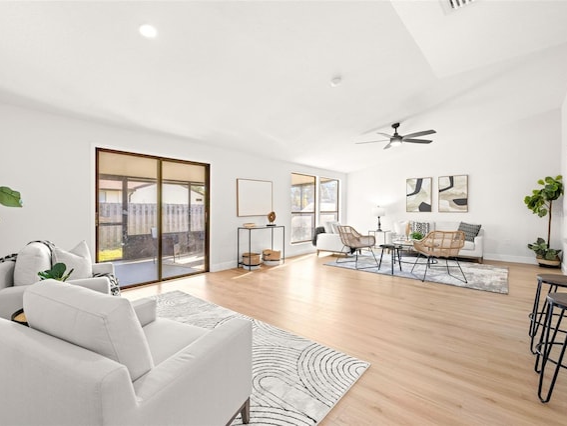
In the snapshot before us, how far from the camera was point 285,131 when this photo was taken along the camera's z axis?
498cm

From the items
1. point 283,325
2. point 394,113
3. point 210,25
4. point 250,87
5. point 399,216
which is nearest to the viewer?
point 210,25

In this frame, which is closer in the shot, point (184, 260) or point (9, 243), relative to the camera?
point (9, 243)

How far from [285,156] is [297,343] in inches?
181

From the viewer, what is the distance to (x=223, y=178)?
535cm

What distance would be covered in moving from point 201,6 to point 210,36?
31cm

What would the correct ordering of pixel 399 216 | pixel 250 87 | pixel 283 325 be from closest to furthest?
pixel 283 325 → pixel 250 87 → pixel 399 216

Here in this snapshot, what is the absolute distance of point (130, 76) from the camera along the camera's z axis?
283cm

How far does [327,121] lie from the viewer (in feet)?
15.9

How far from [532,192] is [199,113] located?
6949 millimetres

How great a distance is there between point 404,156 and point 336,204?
2366 mm

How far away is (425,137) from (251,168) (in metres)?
4.31

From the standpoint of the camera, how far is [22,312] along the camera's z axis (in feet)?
5.13

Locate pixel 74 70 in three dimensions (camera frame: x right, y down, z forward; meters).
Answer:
(-2.04, -1.39, 2.60)

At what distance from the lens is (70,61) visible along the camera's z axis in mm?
2489

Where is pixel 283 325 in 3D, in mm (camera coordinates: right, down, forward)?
(-12, 1177, 2907)

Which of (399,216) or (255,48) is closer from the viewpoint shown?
(255,48)

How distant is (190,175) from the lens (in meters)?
4.91

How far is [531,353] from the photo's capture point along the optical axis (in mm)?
2431

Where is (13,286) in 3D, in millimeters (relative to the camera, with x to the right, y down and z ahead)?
(-2421, 657, 2366)

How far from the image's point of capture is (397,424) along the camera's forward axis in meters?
1.61

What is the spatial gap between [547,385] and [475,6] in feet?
10.5
